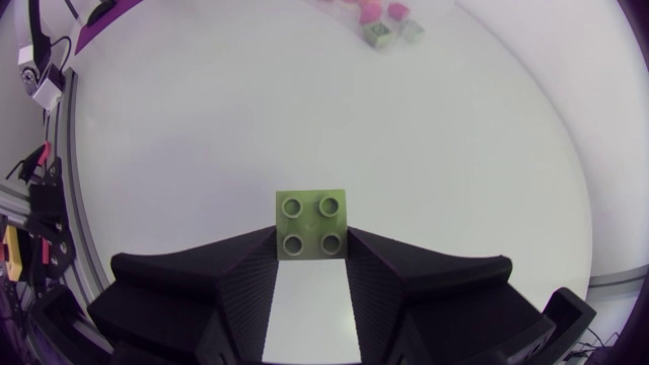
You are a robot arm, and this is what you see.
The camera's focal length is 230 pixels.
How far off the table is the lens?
The camera is at 22.0 cm.
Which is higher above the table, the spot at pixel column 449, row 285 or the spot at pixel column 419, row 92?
It's the spot at pixel column 449, row 285.
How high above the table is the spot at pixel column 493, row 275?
It's 18.0 cm up.
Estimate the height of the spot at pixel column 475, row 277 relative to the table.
Its height is 18.0 cm.
